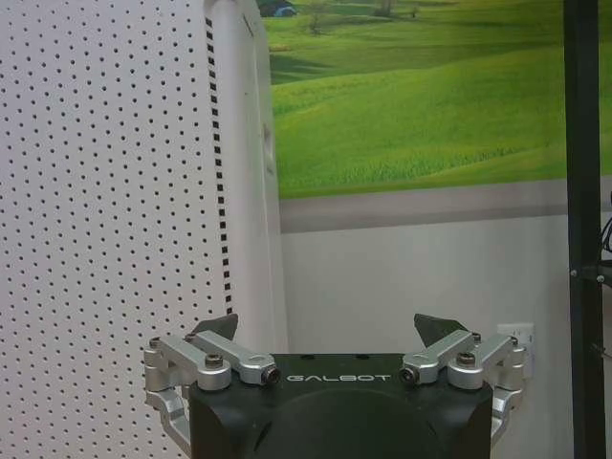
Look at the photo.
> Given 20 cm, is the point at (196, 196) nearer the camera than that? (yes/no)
No
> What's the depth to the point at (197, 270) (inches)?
15.5 in
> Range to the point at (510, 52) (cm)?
84.7 cm
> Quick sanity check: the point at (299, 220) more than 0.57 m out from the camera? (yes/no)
Yes
